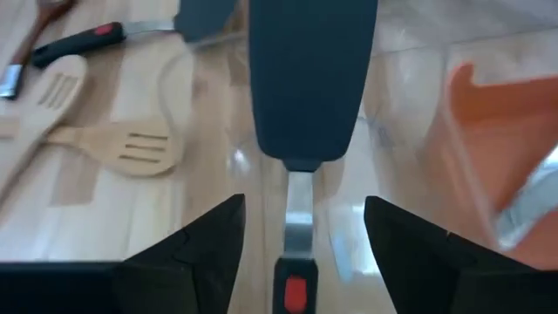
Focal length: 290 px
Q1. Is less or more of the slotted wooden spatula seen at (58, 86) found on the photo's left half than on its right half?
A1. more

Q2. If the slotted wooden spatula seen at (58, 86) is struck on the side facing away from the black turner seen at (310, 36), which way does it get knocked from the camera's view, right or left?
A2. right

Q3. Should the photographer's focus distance for the slotted wooden spatula seen at (58, 86) be set farther or nearer compared with that for the black turner seen at (310, 36)?
A3. farther

